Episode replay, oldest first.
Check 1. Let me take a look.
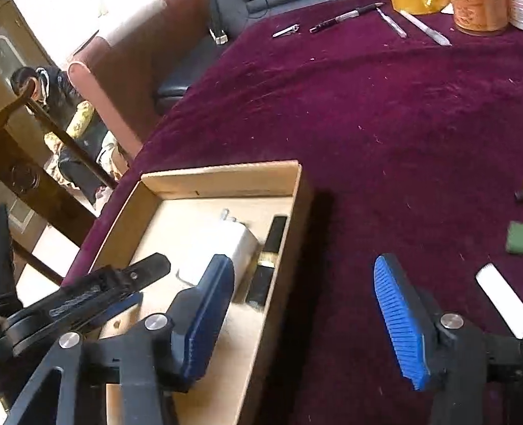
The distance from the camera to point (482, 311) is 14.3 cm.
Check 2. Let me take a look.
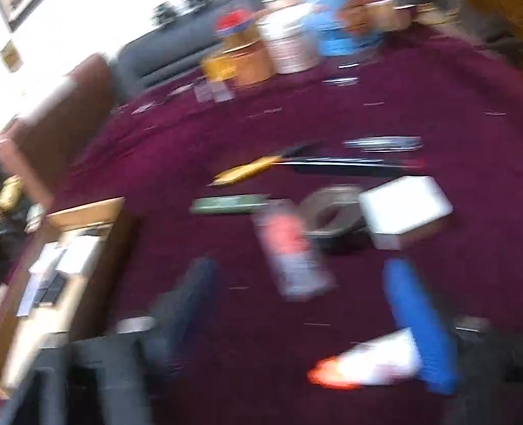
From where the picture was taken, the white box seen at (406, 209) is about 21.4 cm away.
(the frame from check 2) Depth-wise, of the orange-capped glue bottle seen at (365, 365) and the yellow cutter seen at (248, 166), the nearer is the orange-capped glue bottle.
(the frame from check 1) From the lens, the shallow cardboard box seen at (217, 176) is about 28.1 cm away.
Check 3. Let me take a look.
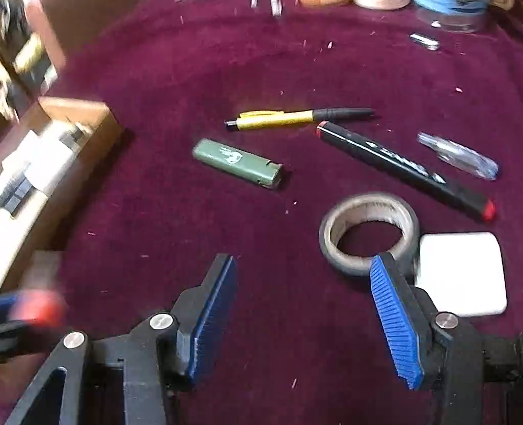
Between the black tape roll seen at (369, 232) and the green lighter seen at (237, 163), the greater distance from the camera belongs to the green lighter.
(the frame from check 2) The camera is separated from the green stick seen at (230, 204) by 31.9 cm.
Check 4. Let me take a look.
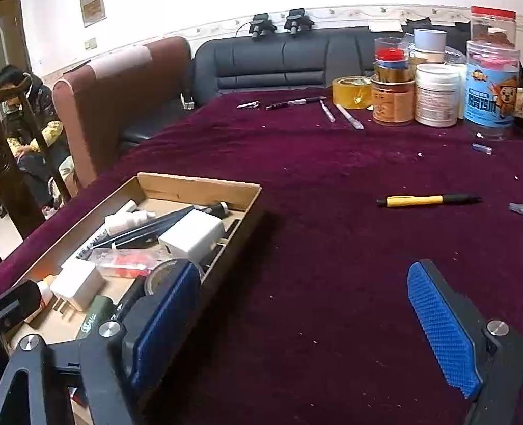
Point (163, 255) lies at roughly 31.7 cm from the camera.
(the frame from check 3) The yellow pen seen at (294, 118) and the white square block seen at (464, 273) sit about 17.6 cm from each other.
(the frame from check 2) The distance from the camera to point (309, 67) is 48.7 cm.
